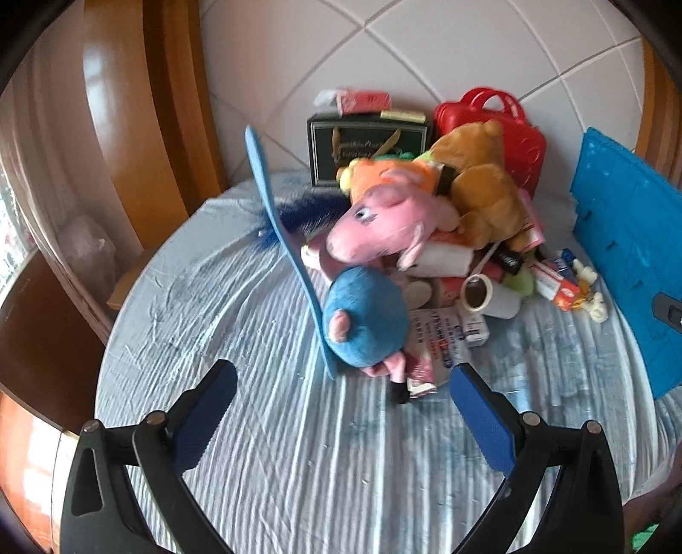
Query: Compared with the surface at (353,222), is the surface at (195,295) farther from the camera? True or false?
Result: true
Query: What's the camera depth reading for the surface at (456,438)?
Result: The camera is 0.238m from the surface at (456,438).
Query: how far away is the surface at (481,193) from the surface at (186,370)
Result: About 0.454m.
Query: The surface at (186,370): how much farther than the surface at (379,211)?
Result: Looks like 0.066m.
